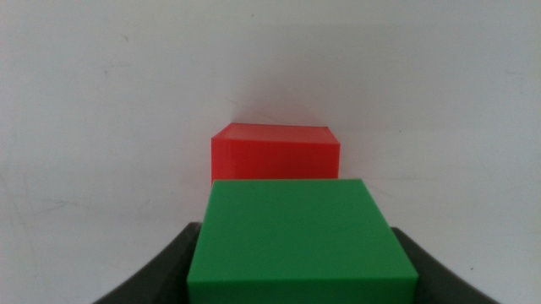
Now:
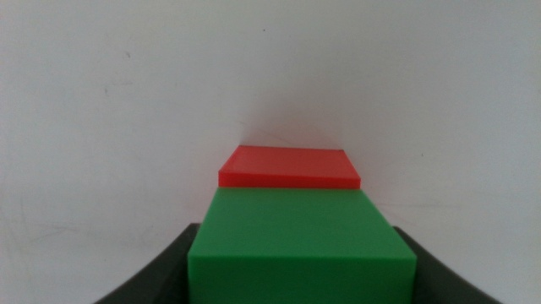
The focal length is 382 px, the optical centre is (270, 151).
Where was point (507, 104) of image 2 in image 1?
[477, 83]
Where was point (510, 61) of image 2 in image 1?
[479, 43]
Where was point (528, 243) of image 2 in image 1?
[499, 213]
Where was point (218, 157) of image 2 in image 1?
[211, 134]
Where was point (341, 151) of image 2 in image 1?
[326, 128]
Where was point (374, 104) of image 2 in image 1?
[355, 83]
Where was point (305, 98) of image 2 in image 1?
[292, 78]
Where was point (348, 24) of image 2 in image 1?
[331, 9]
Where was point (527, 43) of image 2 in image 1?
[495, 27]
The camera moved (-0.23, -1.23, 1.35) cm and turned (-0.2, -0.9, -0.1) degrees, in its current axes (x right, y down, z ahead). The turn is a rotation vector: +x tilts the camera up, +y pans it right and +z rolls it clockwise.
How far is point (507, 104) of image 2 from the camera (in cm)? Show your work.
Match in image 1: (477, 83)
Lens distortion: small
Corrected for the turn = (477, 83) rotated by (0.2, 0.9, 0.1) degrees = (485, 81)
Shift in y = 81 − 104 = -23 px
Pixels from centre = 81 − 151 = -70 px
Depth = (focal length × move down − pixels from centre × move ahead) ÷ shift = (382 × (-1.23) − (-70) × 1.35) ÷ (-23) = (-469.86 − (-94.5)) ÷ (-23) = -375.36 ÷ (-23) = 16.3 cm
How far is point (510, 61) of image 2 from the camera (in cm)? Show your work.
Match in image 1: (479, 43)
Lens distortion: small
Corrected for the turn = (479, 43) rotated by (0.2, 0.9, 0.1) degrees = (487, 41)
Shift in x = 487 − 510 = -23 px
Pixels from centre = 487 − 270 = 217 px
Depth = (focal length × move right − pixels from centre × move ahead) ÷ shift = (382 × (-0.23) − 217 × 1.35) ÷ (-23) = (-87.86 − 292.95) ÷ (-23) = -380.81 ÷ (-23) = 16.6 cm
